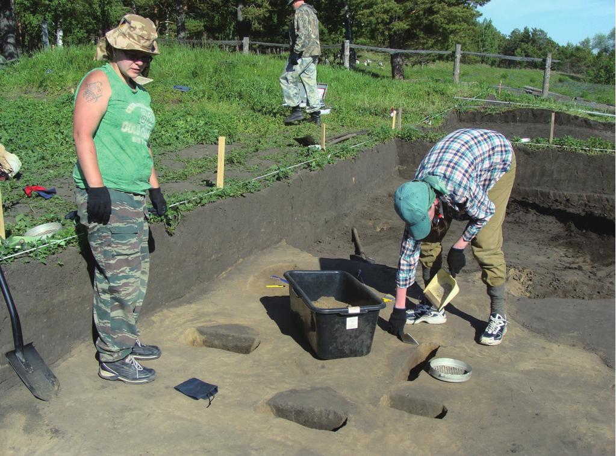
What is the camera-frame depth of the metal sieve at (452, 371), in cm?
450.8
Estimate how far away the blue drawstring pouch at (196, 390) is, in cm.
390.4
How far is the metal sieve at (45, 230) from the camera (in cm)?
452.0
